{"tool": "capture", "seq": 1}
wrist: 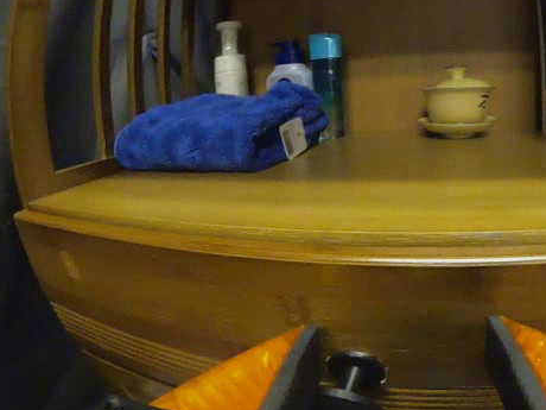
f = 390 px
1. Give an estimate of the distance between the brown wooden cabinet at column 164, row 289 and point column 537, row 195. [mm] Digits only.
204
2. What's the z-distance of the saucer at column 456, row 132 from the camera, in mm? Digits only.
370
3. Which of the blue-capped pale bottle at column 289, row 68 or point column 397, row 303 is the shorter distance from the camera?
point column 397, row 303
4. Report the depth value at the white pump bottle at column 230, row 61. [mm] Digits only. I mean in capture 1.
520
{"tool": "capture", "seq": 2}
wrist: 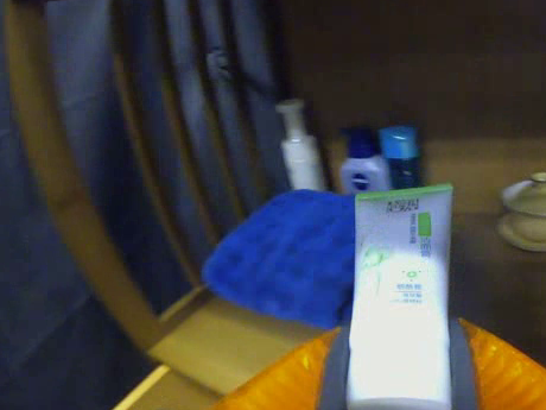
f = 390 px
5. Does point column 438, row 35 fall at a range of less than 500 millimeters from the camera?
yes
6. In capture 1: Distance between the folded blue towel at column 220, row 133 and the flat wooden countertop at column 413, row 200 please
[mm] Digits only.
172
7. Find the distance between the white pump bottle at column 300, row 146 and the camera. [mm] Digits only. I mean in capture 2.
484
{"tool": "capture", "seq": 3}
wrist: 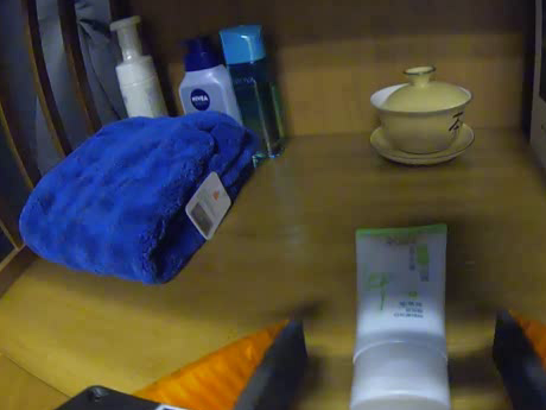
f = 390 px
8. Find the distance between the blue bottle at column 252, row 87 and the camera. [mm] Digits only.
339
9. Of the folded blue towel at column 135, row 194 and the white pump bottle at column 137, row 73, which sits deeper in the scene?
white pump bottle
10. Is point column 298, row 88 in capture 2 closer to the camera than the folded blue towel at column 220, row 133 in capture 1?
no
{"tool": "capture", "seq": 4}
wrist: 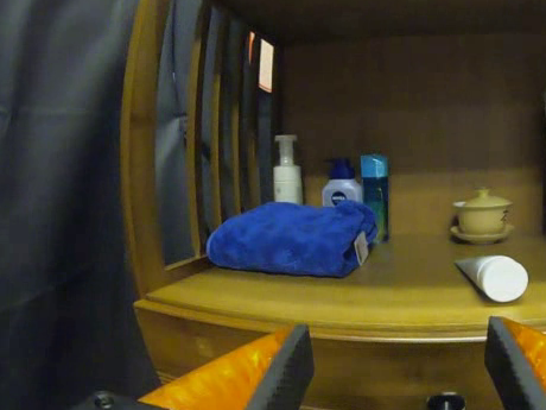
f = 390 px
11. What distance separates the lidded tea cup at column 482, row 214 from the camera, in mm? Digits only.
575
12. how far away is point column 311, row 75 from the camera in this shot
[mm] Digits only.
782
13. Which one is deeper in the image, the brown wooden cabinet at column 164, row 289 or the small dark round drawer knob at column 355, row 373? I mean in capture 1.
brown wooden cabinet
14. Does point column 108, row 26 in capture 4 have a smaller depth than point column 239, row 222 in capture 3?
no
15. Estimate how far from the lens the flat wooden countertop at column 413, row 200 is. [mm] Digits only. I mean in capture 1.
190
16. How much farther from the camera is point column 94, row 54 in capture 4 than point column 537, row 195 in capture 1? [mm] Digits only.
680
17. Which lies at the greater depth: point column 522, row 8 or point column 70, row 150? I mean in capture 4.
point column 70, row 150
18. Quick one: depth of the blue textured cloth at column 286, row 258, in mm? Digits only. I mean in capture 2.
358
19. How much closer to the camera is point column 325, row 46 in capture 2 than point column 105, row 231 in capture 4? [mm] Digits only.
462
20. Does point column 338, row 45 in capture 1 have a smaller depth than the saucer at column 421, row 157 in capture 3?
no
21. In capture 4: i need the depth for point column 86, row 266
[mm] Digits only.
851
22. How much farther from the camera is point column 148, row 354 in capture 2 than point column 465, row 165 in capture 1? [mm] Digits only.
110
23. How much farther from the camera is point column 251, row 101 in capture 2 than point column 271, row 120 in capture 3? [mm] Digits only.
98
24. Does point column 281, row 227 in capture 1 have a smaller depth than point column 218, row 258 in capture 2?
yes
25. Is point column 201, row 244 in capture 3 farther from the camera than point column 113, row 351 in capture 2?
no
